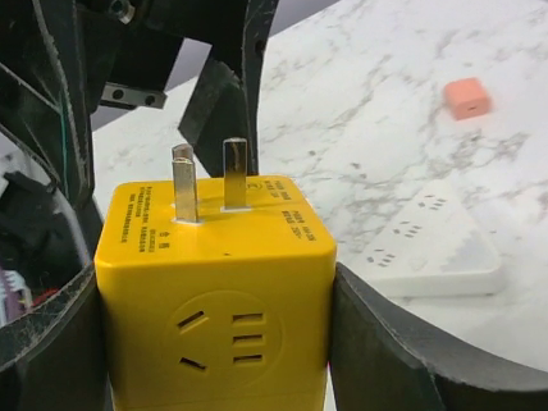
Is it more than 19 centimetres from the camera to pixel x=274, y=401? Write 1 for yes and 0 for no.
0
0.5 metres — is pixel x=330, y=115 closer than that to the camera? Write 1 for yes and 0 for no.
0
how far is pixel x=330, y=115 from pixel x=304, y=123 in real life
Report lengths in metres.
A straight line from pixel x=304, y=123 to pixel x=330, y=115 would be 0.038 metres long.
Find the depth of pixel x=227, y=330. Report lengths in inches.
From where the picture was taken, pixel x=227, y=330 is about 4.9 inches away.
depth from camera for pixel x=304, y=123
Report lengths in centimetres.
Along the camera's viewing axis, pixel x=304, y=123 is 69.6 centimetres out.
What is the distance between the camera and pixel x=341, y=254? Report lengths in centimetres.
The depth of pixel x=341, y=254 is 54.6 centimetres.
